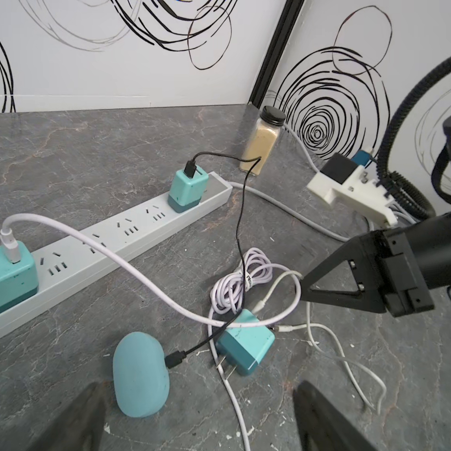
Q1. If the image were rotated by 180 degrees, would the power strip @ [67, 270] lie to the left or right of the loose teal charger @ [248, 347]?
A1. right

Q2. Suppose someone exchanges the positions of the power strip @ [67, 270] and the loose teal charger @ [248, 347]; where would the power strip @ [67, 270] sit relative to the loose teal charger @ [248, 347] in the photo, left or right?
A2. right

Q3. Of the right or left border of the picture, which does the blue oval case @ [141, 374] sit away from?
A3. right

